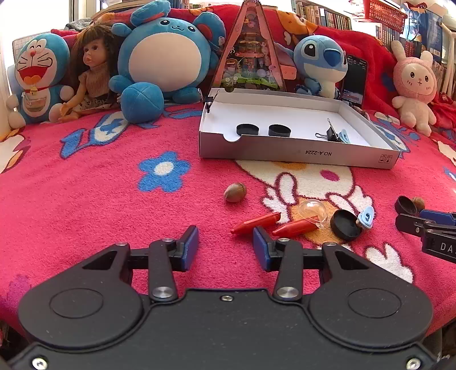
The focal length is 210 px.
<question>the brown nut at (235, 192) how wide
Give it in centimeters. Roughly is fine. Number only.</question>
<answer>2</answer>
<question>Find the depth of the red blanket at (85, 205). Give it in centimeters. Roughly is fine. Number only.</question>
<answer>19</answer>
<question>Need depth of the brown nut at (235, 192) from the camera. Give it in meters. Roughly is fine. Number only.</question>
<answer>0.20</answer>
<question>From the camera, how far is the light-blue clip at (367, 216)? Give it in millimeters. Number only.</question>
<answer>181</answer>
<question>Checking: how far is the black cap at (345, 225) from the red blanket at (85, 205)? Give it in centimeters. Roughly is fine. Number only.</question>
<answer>26</answer>
